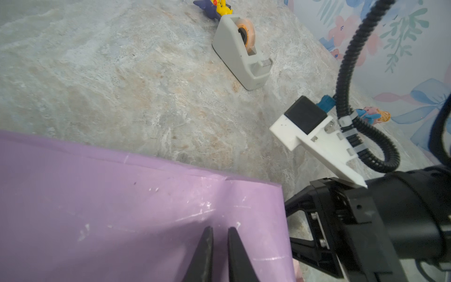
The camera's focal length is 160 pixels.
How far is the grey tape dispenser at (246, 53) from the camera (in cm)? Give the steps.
Physical span ≈ 12.3 cm
Edge pixels: (220, 20), (267, 79)
Apparent span = √((267 - 220)² + (79 - 20)²) = 75 px
Depth = focal length · physical span / apparent span = 160 · 12.3 / 75 = 26.2 cm
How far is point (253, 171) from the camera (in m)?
0.218
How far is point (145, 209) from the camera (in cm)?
8.7
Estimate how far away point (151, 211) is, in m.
0.087
